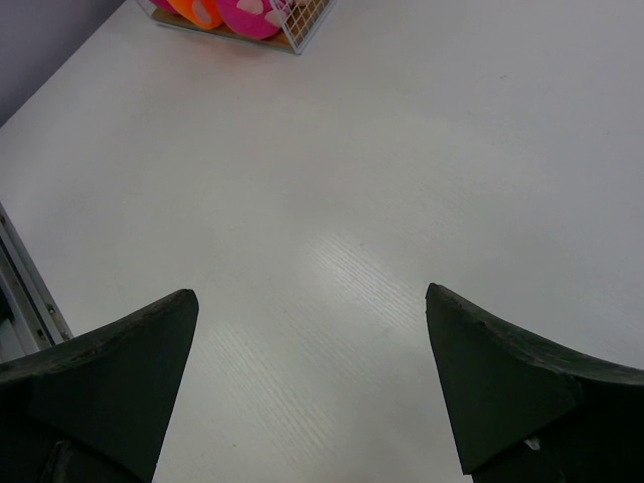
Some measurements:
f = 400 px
If the gripper were to line up with the toy at (254, 19), would it shift left or right? Answer in a sentence.
Answer:
Pretty sure it's left.
By how much should the gripper move forward to bring its tips level with the toy at (254, 19)? Tell me briefly.
Answer:
Roughly 41.3cm ahead of the tips.
